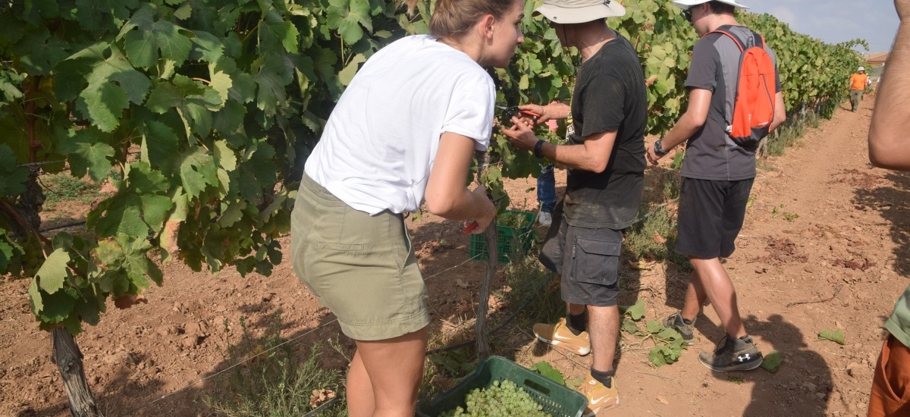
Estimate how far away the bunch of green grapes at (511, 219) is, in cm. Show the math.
Edge pixels: (496, 218), (530, 222)
Real size ≈ 27.2 cm
Size in the image = √((530 − 496)² + (222 − 218)²) = 34 px
Focal length ≈ 630 px
Depth = focal length × real size / size in the image = 630 × 27.2 / 34 = 504.0 cm
